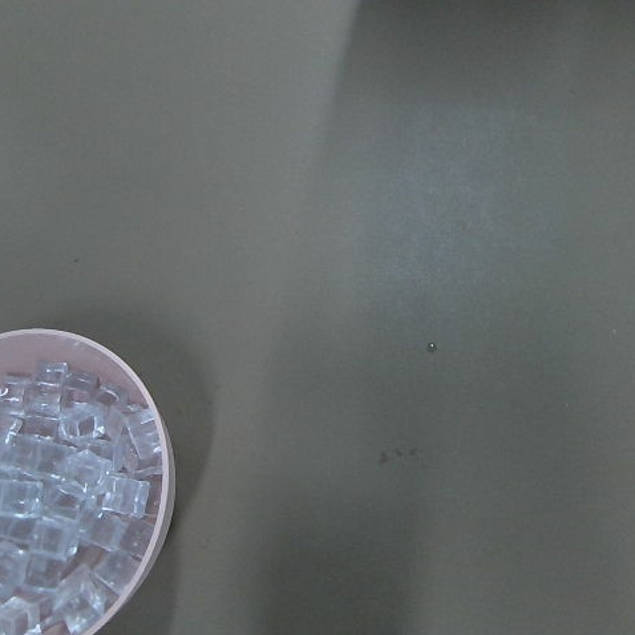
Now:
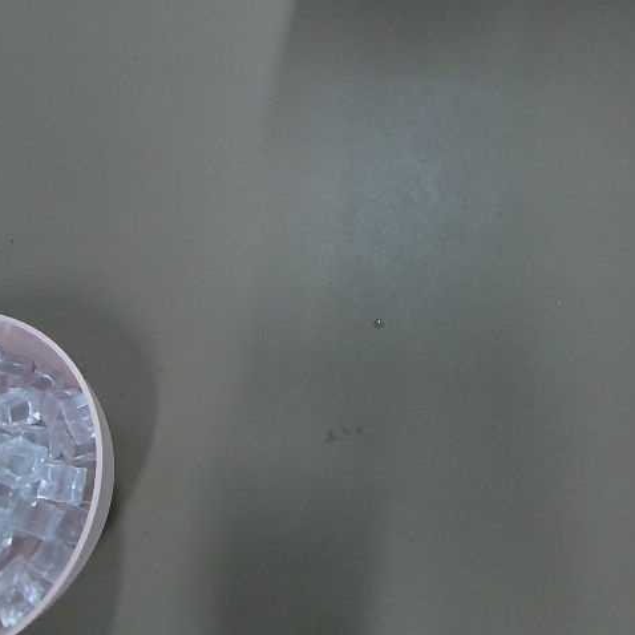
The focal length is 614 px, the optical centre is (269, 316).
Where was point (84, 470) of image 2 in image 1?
[147, 484]
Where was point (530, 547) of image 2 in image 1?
[585, 576]
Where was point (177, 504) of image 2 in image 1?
[232, 519]
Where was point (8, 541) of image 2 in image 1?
[73, 550]
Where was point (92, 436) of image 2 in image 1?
[155, 451]
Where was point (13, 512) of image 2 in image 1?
[80, 522]
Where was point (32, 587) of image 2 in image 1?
[96, 595]
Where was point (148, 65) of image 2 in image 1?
[207, 92]
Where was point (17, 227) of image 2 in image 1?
[81, 247]
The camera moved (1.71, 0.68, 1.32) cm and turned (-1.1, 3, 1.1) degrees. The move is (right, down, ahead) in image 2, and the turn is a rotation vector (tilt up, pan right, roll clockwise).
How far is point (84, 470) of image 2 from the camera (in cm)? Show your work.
Same point in image 1: (147, 484)
Lens distortion: small
Corrected for the turn = (147, 484) rotated by (1.1, -3, -1.1) degrees = (117, 476)
Parallax in x = 117 − 84 = 33 px
Pixels from centre = 117 − 269 = -152 px
Depth = (focal length × move right − pixels from centre × move ahead) ÷ parallax = (614 × 1.71 − (-152) × 1.32) ÷ 33 = (1049.94 − (-200.64)) ÷ 33 = 1250.58 ÷ 33 = 37.9 cm
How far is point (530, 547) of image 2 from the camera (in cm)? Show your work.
Same point in image 1: (585, 576)
Lens distortion: small
Corrected for the turn = (585, 576) rotated by (1.1, -3, -1.1) degrees = (548, 550)
Parallax in x = 548 − 530 = 18 px
Pixels from centre = 548 − 269 = 279 px
Depth = (focal length × move right − pixels from centre × move ahead) ÷ parallax = (614 × 1.71 − 279 × 1.32) ÷ 18 = (1049.94 − 368.28) ÷ 18 = 681.66 ÷ 18 = 37.9 cm
